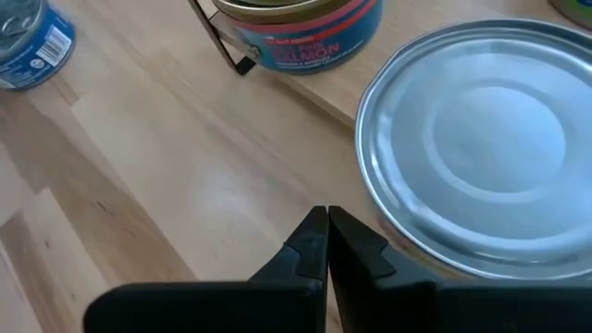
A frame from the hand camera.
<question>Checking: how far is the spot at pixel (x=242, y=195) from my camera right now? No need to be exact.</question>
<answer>19 centimetres</answer>
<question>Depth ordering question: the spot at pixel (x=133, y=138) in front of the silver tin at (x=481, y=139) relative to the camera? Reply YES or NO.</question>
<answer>NO</answer>
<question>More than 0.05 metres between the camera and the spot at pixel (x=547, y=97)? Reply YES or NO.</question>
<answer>YES</answer>
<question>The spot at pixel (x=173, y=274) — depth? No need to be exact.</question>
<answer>18 centimetres</answer>
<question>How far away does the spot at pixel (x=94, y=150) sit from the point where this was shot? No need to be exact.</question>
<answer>22 centimetres</answer>
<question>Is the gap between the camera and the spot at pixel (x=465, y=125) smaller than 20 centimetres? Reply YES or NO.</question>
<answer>YES</answer>
